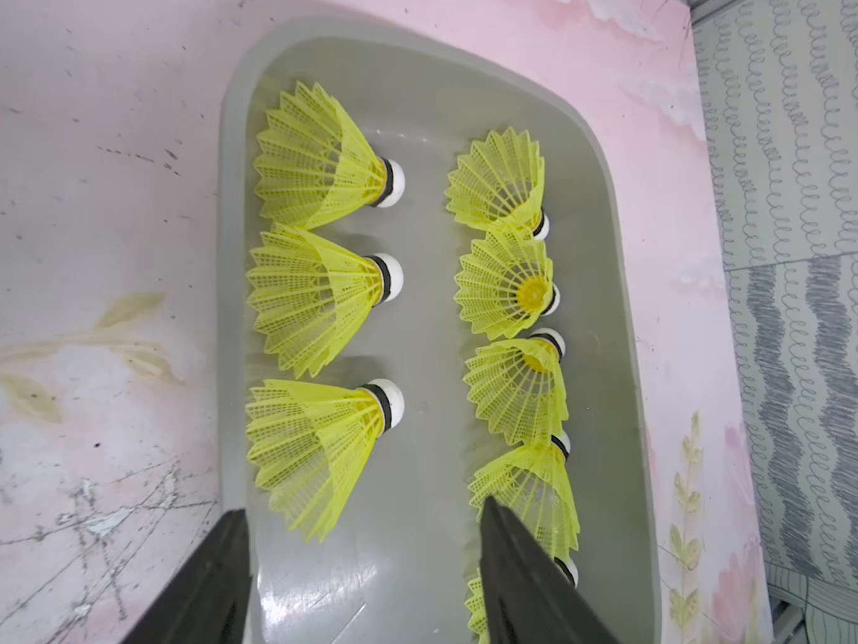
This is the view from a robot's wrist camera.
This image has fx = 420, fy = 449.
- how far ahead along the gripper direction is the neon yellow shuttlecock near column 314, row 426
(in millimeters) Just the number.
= 64
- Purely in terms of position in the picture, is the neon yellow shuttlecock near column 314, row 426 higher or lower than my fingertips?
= higher
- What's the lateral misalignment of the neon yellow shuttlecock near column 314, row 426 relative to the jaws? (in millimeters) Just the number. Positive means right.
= -20
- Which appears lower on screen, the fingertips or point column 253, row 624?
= point column 253, row 624
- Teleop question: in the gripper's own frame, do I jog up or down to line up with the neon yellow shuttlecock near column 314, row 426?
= down
